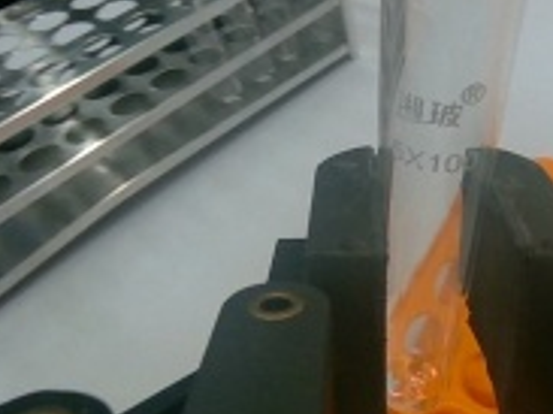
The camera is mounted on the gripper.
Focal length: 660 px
Which is nearer in depth, pixel x=46, y=255 or pixel x=358, y=10? -> pixel x=46, y=255
Measure how far pixel x=113, y=64 and pixel x=46, y=255 are from each other. I need it in m. -> around 0.087 meters
Which of pixel x=270, y=7 and pixel x=113, y=64 is at the front, depth-wise? -> pixel x=113, y=64
distance camera pixel x=101, y=43
I need it in m. -> around 0.299 meters
How far does the camera sit from pixel x=19, y=55? I need it in m. -> around 0.303 meters
